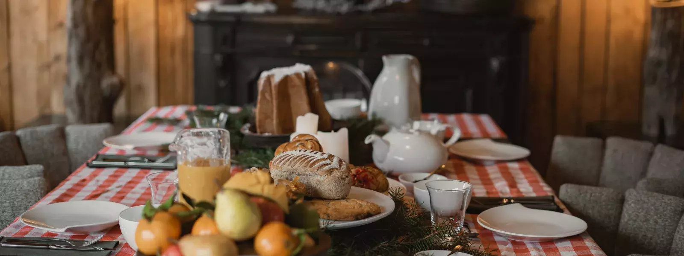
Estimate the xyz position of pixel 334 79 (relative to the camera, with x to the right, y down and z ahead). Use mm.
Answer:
(-43, -262, 3443)

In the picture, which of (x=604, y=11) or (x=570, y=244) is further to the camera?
(x=604, y=11)

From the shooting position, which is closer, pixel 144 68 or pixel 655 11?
pixel 655 11

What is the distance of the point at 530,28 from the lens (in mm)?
3402

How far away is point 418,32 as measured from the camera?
133 inches

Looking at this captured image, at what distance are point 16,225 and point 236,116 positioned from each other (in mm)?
968

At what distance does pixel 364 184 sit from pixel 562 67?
9.53 ft

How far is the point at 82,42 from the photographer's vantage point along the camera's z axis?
121 inches

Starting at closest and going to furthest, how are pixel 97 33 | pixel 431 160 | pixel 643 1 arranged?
pixel 431 160, pixel 97 33, pixel 643 1

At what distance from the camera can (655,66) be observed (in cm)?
320

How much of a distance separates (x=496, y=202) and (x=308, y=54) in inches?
86.9

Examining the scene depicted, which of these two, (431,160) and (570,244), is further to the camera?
(431,160)

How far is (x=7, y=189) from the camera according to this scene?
1346 mm

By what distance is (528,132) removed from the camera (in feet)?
13.1

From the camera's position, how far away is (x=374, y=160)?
1578 mm

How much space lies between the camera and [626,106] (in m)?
3.86

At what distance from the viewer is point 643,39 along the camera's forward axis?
3.71m

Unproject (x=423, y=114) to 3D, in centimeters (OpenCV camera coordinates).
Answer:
(35, -6, 274)

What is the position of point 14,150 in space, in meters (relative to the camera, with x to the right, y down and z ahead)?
(-0.97, 0.07, 1.89)

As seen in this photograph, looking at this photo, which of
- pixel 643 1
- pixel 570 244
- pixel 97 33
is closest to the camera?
pixel 570 244

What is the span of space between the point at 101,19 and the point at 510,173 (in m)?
2.27

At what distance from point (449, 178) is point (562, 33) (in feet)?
8.33

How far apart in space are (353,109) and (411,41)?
1307mm
